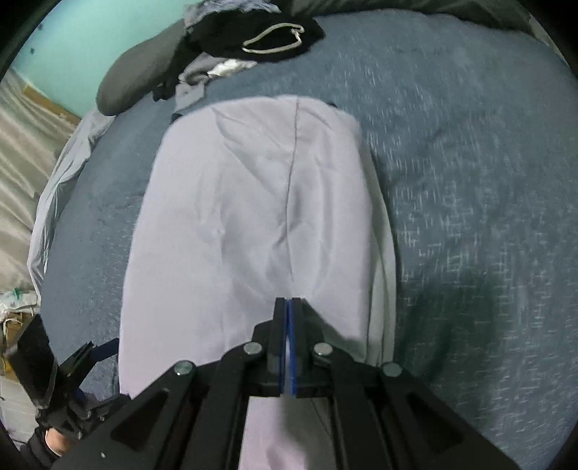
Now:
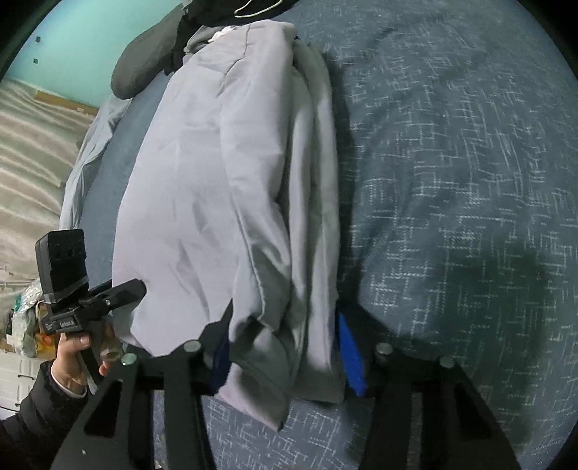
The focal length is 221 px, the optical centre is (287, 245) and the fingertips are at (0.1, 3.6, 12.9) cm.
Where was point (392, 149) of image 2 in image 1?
[437, 311]
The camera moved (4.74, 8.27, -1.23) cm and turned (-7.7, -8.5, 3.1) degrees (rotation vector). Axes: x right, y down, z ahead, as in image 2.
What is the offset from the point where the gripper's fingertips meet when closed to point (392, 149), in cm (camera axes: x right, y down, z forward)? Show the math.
Match in image 1: (437, 311)
Lens distortion: too large to triangulate
Depth by eye ≈ 11.5 cm
Right of the camera ≈ 6.4 cm
Down from the camera ≈ -5.9 cm
From the fingertips = (right, down, depth) - fingertips = (6.4, -5.9, 11.5) - (0.1, 3.6, 12.9) = (6.3, -9.5, -1.4) cm
Between the fingers? no
